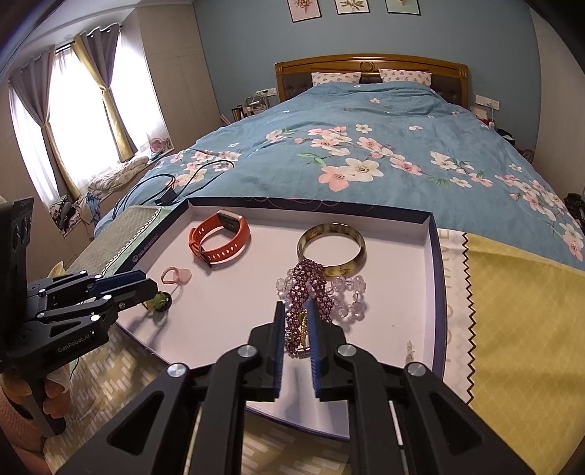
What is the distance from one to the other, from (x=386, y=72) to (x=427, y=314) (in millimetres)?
1993

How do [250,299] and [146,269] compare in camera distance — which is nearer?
[250,299]

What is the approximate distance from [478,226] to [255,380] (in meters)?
0.411

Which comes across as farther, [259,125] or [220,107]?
[220,107]

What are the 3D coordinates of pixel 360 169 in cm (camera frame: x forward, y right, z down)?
(45.9, 14.4, -14.7)

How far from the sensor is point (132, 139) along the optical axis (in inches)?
73.18

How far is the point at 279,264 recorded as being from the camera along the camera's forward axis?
0.204 metres

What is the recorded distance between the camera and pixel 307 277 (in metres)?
0.162

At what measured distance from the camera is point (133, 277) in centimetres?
16.9

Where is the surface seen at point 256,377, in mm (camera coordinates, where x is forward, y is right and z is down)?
(63, -12, 45)

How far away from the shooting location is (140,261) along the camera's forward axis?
0.224 meters

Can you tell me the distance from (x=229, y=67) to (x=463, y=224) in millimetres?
2805

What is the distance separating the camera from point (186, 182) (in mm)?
706

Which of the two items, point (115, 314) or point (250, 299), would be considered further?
point (250, 299)

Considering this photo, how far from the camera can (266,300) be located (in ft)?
0.579

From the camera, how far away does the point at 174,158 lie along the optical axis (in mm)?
947

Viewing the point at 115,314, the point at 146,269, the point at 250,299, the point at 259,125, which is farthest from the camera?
the point at 259,125

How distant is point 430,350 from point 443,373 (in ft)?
0.096

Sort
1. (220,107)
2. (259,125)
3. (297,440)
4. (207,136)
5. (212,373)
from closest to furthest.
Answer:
(212,373) < (297,440) < (259,125) < (207,136) < (220,107)

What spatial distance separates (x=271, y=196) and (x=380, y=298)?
328mm

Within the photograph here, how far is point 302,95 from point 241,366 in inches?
74.73

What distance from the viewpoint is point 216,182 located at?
0.527 metres

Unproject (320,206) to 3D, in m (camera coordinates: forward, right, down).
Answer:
(0.222, 0.028, -0.031)
